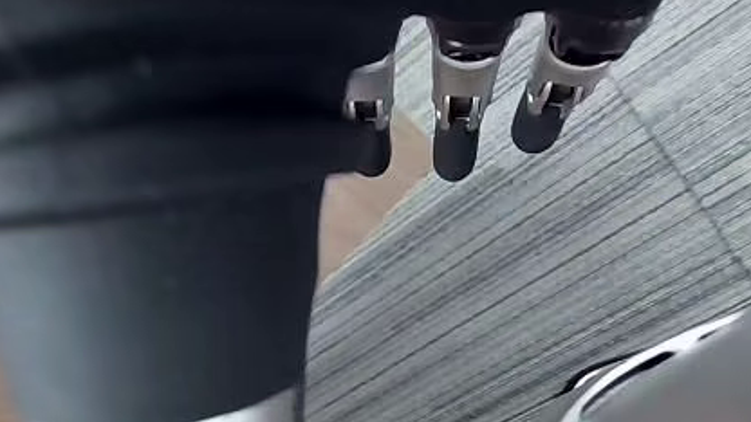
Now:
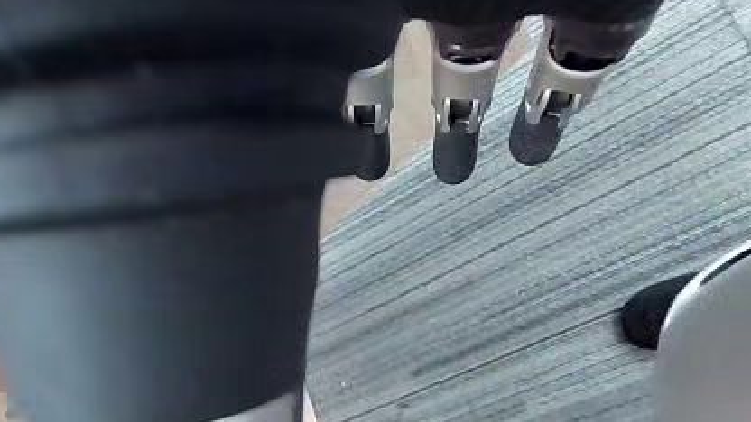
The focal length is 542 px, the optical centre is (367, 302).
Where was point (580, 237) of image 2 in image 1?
[514, 324]
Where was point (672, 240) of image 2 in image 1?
[600, 324]
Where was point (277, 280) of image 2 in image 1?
on the gripper
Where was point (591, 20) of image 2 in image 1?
on the gripper
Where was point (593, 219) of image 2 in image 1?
[524, 306]
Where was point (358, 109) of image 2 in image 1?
on the gripper
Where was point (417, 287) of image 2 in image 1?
[368, 381]
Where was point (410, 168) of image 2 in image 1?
[349, 264]
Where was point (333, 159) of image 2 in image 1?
on the gripper
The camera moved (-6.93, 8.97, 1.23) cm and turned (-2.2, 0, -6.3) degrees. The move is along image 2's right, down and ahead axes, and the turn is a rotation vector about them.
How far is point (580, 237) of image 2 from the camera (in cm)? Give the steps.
Match in image 1: (514, 324)
Lens distortion: small
Corrected for the turn = (514, 324) rotated by (2.2, 0, 6.3) degrees = (512, 319)
Shift in y = 319 - 237 = 82 px
Pixels from centre = 319 - 302 = 17 px
Depth = (focal length * move down - pixels from centre * move ahead) / shift = (542 * 8.97 - 17 * 1.23) / 82 = (4861.74 - 20.91) / 82 = 4840.83 / 82 = 59.0 cm
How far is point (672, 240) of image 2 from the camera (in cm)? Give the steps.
Match in image 1: (600, 324)
Lens distortion: small
Corrected for the turn = (600, 324) rotated by (2.2, 0, 6.3) degrees = (597, 329)
Shift in y = 329 - 240 = 89 px
Pixels from centre = 329 - 302 = 27 px
Depth = (focal length * move down - pixels from centre * move ahead) / shift = (542 * 8.97 - 27 * 1.23) / 89 = (4861.74 - 33.21) / 89 = 4828.53 / 89 = 54.3 cm
